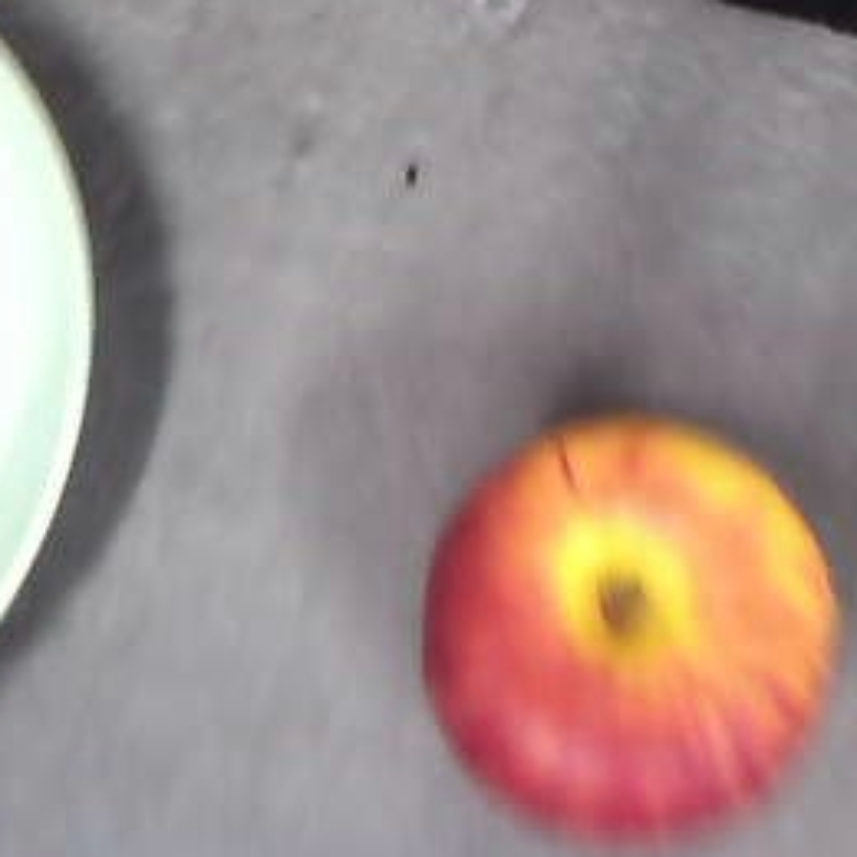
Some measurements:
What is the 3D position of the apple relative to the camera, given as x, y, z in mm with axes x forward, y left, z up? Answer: (239, -27, -39)
